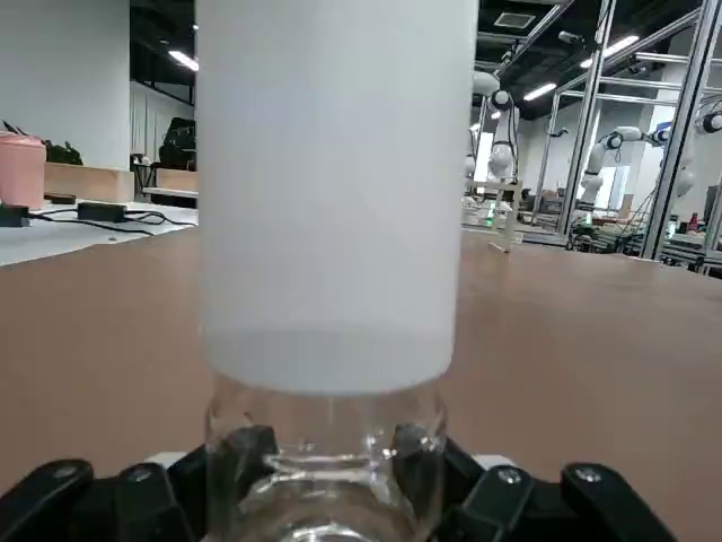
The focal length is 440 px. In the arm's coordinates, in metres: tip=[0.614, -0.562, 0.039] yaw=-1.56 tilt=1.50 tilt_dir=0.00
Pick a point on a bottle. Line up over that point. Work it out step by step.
Bottle: at (328, 475)
Going straight down, the gripper lands at: (329, 522)
Error right in the image ~ -0.001 m
Error up in the image ~ -0.061 m (measured parallel to the ground, though from here the point appears above the landing spot)
Image right, in the arm's axes = (cos(yaw), sin(yaw)) = (cos(-1.56), sin(-1.56)) = (0.011, -1.000)
Image up, in the arm's axes = (-sin(yaw), cos(yaw)) = (1.000, 0.011)
Move = error right * image right + error up * image up = -0.001 * (0.011, -1.000) + (-0.061) * (1.000, 0.011) = (-0.061, 0.000) m
New position = tip + move = (0.614, -0.562) + (-0.061, 0.000) = (0.553, -0.562) m
Length of the move = sqrt((-0.061)**2 + 0.000**2) = 0.061 m
Lined up before the move (within 0.02 m)? 0.061 >= 0.02, so no
